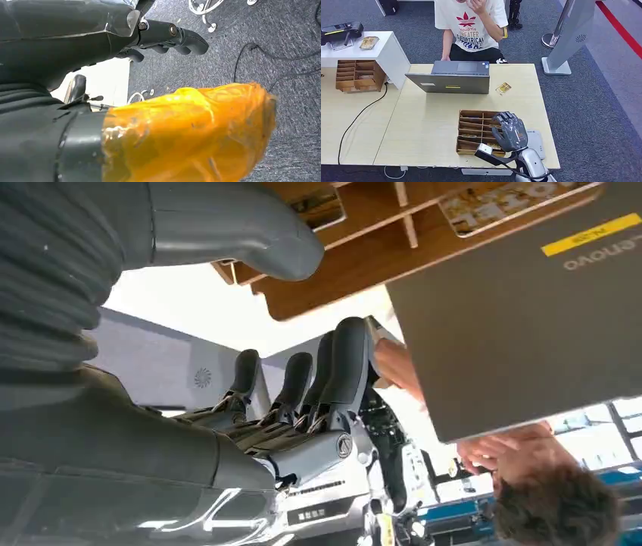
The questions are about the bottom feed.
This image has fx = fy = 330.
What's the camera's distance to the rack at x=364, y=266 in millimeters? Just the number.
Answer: 193
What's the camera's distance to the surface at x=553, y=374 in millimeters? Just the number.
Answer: 250
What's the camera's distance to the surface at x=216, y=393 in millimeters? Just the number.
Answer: 1655
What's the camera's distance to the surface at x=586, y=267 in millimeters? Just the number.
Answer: 274
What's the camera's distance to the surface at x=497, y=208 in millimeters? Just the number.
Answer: 140
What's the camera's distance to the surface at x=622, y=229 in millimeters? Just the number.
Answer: 275
